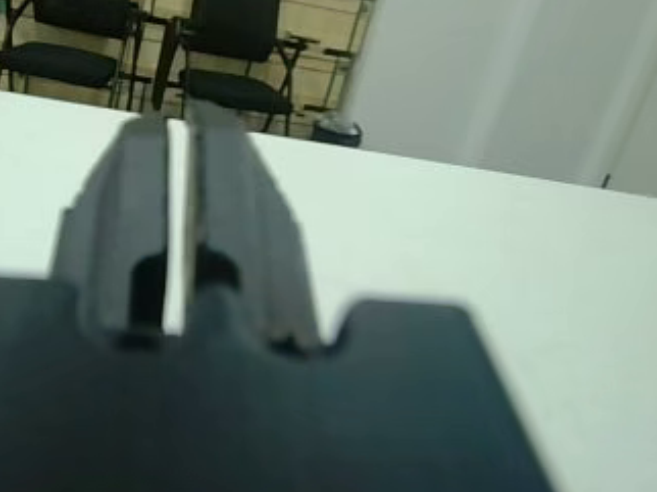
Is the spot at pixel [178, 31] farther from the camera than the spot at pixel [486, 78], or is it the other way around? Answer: The spot at pixel [486, 78].
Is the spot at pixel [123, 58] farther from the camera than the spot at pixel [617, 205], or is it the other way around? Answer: The spot at pixel [123, 58].
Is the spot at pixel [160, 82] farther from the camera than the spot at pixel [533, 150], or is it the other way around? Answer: The spot at pixel [533, 150].
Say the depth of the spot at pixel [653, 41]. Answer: 2.57m.
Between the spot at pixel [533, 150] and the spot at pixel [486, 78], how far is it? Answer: 0.36m.
